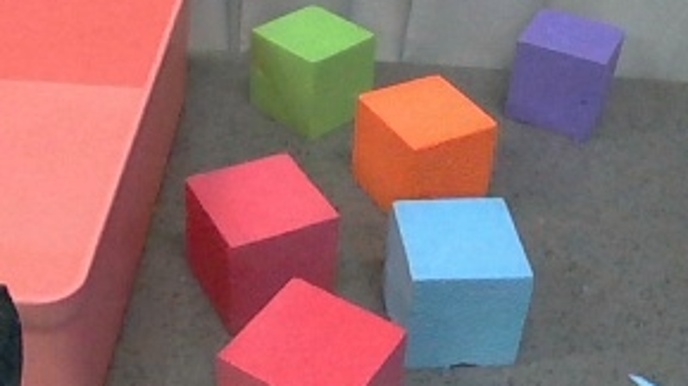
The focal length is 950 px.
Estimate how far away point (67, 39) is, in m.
0.659
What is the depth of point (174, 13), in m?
0.556
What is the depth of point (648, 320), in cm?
51.1
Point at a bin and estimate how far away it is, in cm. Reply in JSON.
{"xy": [136, 163], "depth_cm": 46.3}
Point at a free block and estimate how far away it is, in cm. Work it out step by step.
Location: (458, 277)
Opposite edges: (453, 198), (462, 365)
Apparent size = sqrt((462 - 453)**2 + (365 - 198)**2) = 167 px
Real size ~ 8.3 cm
Distance = focal length * real size / apparent size = 950 * 8.3 / 167 = 47.2 cm
